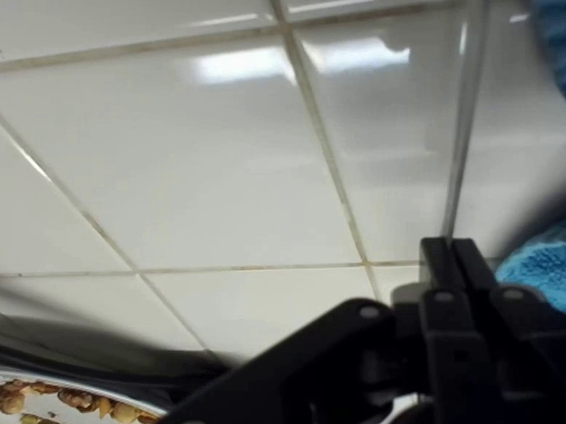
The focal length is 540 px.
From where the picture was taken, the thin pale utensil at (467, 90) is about 15 centimeters away.
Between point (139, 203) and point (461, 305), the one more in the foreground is point (461, 305).
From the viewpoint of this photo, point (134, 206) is 22 centimeters away.
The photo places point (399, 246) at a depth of 21 centimeters.
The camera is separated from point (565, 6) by 12 centimeters.
